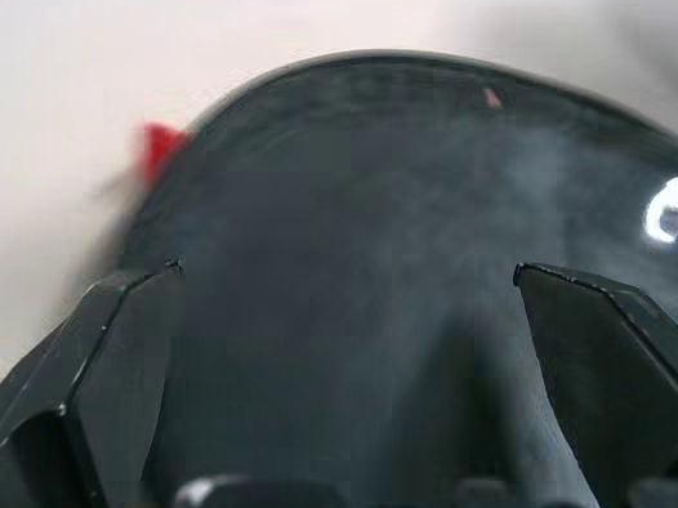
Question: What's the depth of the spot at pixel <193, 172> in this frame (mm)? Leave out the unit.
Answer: 130

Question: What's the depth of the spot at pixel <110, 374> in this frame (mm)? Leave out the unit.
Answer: 66

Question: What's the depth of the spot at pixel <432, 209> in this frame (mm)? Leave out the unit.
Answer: 141

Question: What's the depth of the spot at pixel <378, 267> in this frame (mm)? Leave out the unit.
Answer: 124

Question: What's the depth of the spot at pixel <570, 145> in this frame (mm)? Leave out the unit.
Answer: 166

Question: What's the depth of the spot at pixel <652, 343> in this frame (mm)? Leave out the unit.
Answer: 70

